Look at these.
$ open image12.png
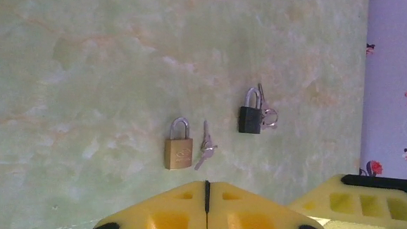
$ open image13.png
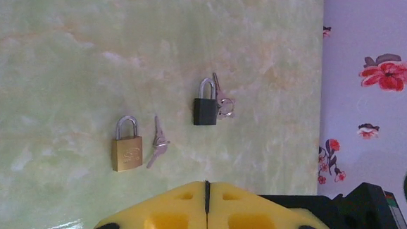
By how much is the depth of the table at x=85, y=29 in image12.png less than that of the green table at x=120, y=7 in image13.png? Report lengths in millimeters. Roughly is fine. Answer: 40
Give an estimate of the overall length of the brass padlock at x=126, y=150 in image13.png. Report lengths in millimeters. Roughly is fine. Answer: 42
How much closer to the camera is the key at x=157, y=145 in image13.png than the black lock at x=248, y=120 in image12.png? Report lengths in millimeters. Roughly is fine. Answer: 47
